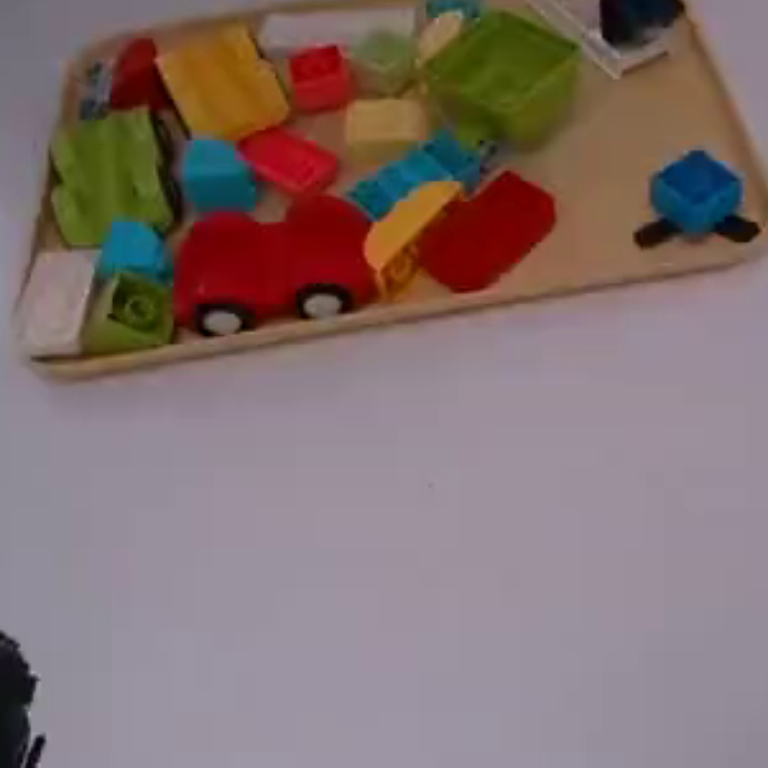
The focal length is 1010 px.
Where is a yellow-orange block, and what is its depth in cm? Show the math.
Position in the image: (225, 85)
Edges: (173, 103), (271, 66)
Span in pixels = sqrt((271 - 173)**2 + (103 - 66)**2) = 105 px
Physical span ~ 5.9 cm
Depth = focal length * physical span / span in pixels = 1010 * 5.9 / 105 = 56.8 cm
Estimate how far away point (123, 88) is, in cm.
58.6
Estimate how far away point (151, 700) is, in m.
0.379
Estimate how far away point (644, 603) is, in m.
0.383
